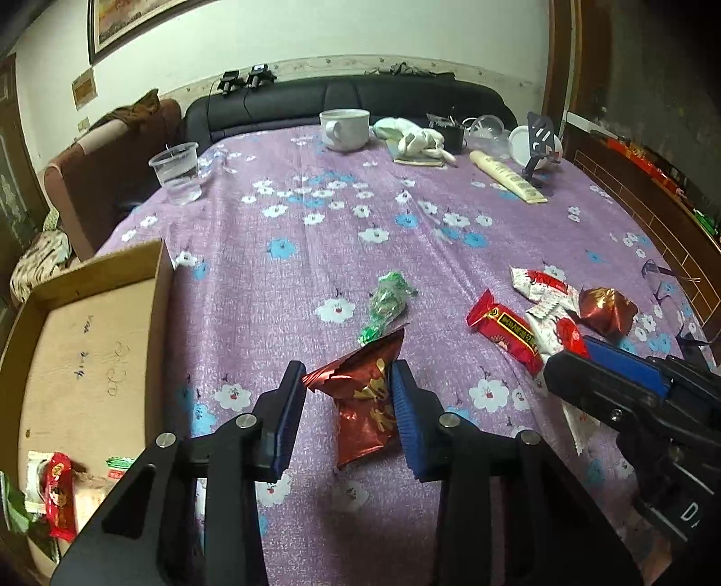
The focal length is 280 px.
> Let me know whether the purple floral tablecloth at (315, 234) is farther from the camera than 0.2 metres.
yes
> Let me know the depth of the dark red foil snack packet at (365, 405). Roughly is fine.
around 0.10 metres
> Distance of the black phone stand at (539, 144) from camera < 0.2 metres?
no
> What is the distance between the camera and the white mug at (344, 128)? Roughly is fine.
around 0.39 metres
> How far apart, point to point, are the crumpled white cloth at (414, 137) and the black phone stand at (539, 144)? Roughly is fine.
around 0.21 metres
